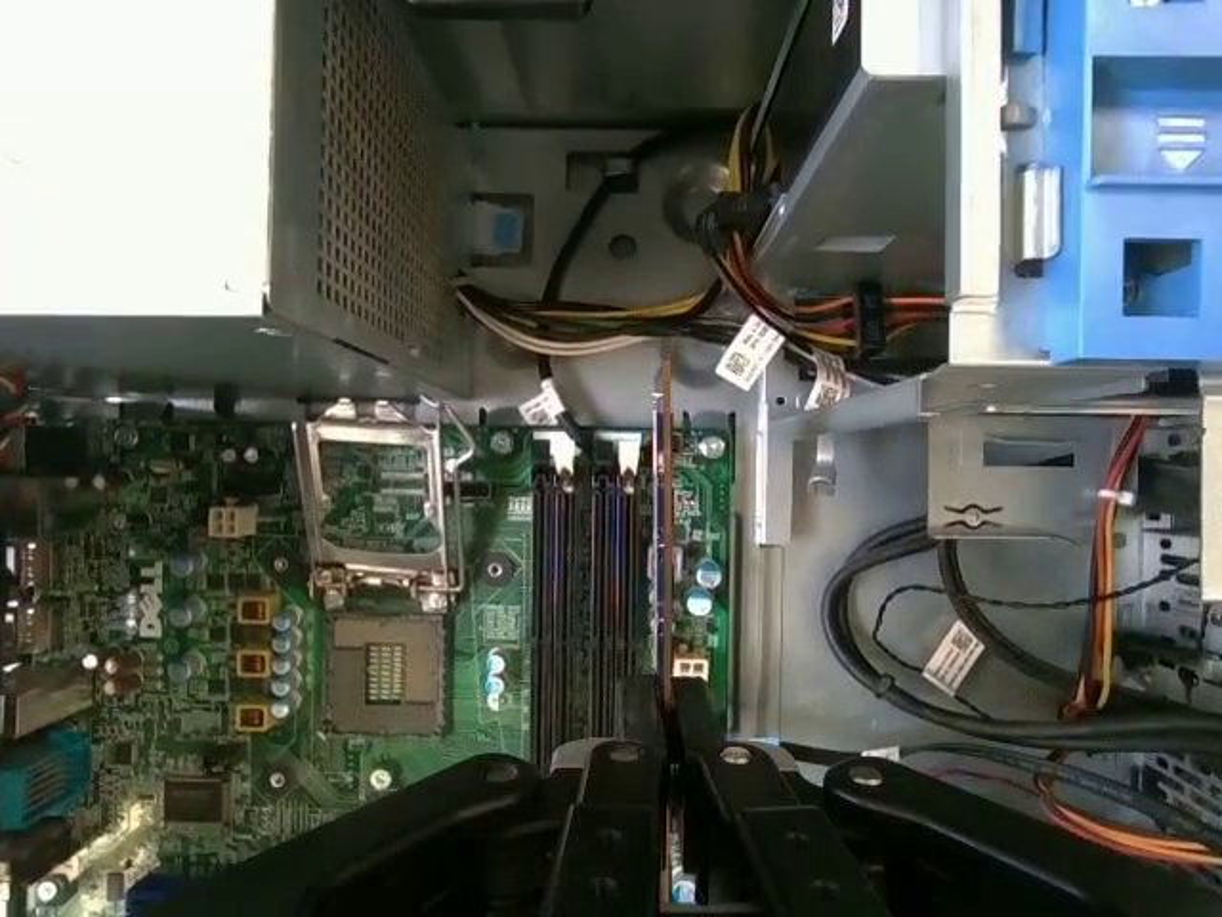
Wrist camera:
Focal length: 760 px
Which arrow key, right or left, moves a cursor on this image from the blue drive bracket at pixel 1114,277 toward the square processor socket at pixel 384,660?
left
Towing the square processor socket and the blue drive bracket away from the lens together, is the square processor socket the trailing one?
no
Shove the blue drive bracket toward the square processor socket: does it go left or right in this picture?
left
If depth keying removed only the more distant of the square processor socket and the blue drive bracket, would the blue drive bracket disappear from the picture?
no
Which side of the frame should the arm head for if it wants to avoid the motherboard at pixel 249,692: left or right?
right
